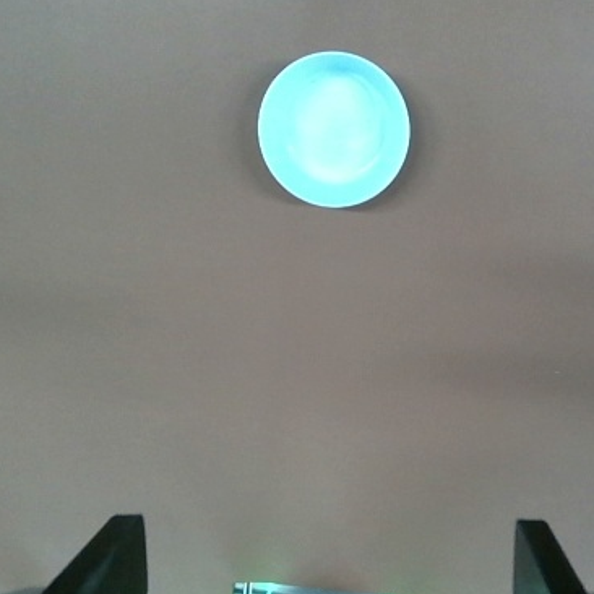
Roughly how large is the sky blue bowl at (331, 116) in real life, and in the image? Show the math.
Actual size ≈ 12.4 cm
Opposite edges: (334, 52), (334, 206)
Apparent size = 206 - 52 = 154 px
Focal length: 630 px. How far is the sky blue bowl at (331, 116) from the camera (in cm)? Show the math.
Depth = focal length × actual size / apparent size = 630 × 12.4 / 154 = 50.7 cm
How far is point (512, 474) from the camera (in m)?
0.65
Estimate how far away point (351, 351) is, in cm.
60.4
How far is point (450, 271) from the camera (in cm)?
58.0
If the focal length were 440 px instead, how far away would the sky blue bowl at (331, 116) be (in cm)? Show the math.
Depth = focal length × actual size / apparent size = 440 × 12.4 / 154 = 35.4 cm
